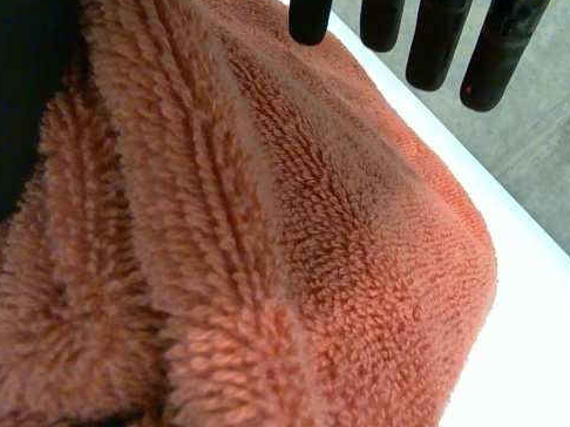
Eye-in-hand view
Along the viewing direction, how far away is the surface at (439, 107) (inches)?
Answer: Estimated at 26.7 inches.
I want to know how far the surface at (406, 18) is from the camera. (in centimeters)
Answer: Looks like 70.7 centimeters.
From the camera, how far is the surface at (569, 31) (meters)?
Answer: 0.568 meters or so.
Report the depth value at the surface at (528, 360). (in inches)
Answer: Roughly 10.0 inches.
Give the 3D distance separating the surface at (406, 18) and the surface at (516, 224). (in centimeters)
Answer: My estimate is 38.9 centimeters.
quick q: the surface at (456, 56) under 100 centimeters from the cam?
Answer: Yes
